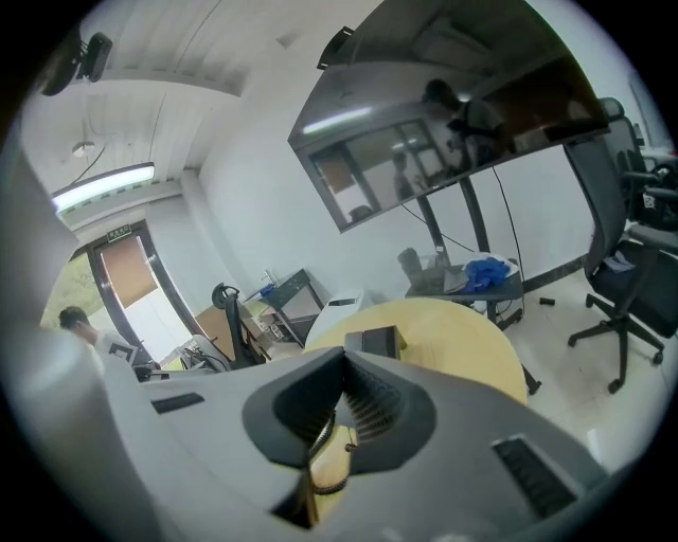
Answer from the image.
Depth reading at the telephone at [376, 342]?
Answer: 281 mm
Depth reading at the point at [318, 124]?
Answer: 581 mm
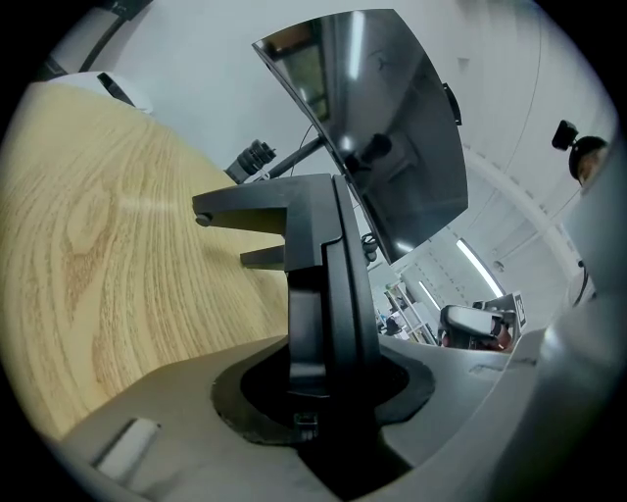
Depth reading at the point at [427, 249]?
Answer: 3124 mm
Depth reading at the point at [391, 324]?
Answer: 2782 mm
